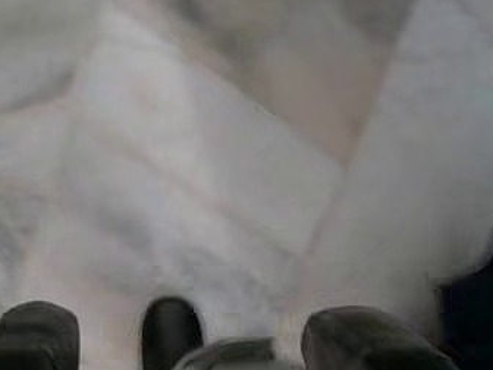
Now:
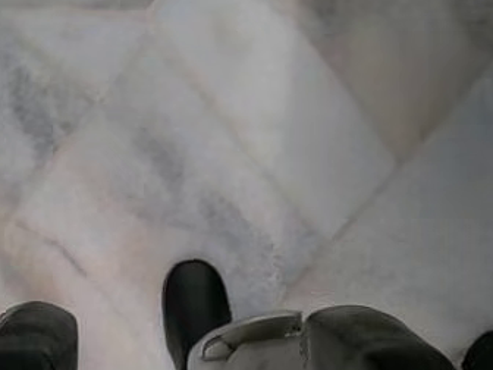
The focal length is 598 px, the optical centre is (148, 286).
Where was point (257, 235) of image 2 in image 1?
[237, 273]
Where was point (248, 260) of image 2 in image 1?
[237, 299]
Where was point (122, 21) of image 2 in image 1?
[46, 115]
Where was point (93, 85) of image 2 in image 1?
[38, 184]
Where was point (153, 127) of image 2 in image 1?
[107, 204]
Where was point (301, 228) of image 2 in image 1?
[275, 253]
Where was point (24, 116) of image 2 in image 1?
out of view
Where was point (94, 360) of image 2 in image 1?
out of view
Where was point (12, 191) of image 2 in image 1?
out of view
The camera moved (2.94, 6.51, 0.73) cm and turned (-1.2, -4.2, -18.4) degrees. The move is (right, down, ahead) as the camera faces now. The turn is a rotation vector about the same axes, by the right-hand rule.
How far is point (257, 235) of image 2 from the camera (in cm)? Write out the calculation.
Same point in image 1: (237, 273)
Lens distortion: small
Corrected for the turn = (237, 273) rotated by (1.2, 4.2, 18.4) degrees = (283, 297)
Disparity in y = 297 - 235 = 62 px
Pixels from centre = 297 - 286 = 11 px
Depth = (focal length · move down - pixels from centre · move ahead) / disparity = (598 · 6.51 - 11 · 0.73) / 62 = (3892.98 - 8.03) / 62 = 3884.95 / 62 = 62.7 cm
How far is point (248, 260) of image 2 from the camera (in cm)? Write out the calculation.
Same point in image 1: (237, 299)
Lens distortion: small
Corrected for the turn = (237, 299) rotated by (1.2, 4.2, 18.4) degrees = (275, 322)
Disparity in y = 322 - 260 = 62 px
Pixels from centre = 322 - 286 = 36 px
Depth = (focal length · move down - pixels from centre · move ahead) / disparity = (598 · 6.51 - 36 · 0.73) / 62 = (3892.98 - 26.28) / 62 = 3866.7 / 62 = 62.4 cm
